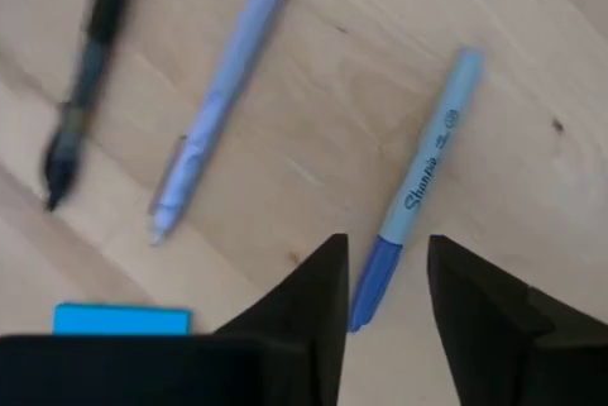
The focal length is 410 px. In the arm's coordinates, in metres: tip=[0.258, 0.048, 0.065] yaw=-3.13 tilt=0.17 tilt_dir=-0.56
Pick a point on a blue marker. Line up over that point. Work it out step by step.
Blue marker: at (415, 197)
Spot straight below the gripper: (395, 177)
Error right in the image ≈ 0.009 m
Error up in the image ≈ -0.006 m
Image right, in the arm's axes = (cos(yaw), sin(yaw)) = (cos(-3.13), sin(-3.13)) = (-1.000, -0.012)
Image up, in the arm's axes = (-sin(yaw), cos(yaw)) = (0.012, -1.000)
Move = error right × image right + error up × image up = 0.009 × (-1.000, -0.012) + (-0.006) × (0.012, -1.000) = (-0.009, 0.006) m
New position = tip + move = (0.258, 0.048) + (-0.009, 0.006) = (0.249, 0.054) m
Length of the move = √((-0.009)² + 0.006²) = 0.011 m
Lined up to begin with (within 0.02 m)? 0.011 < 0.02, so yes
